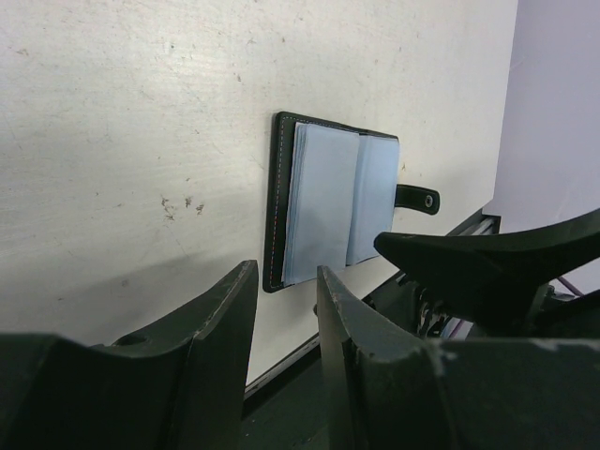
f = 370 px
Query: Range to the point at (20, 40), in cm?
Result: Approximately 11 cm
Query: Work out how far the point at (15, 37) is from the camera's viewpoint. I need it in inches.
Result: Approximately 4 in
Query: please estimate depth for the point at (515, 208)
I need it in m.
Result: Approximately 0.69 m
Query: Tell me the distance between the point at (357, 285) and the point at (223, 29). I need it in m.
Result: Approximately 0.22 m
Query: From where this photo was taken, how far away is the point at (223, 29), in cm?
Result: Approximately 17 cm
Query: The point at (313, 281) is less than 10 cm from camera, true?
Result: Nope
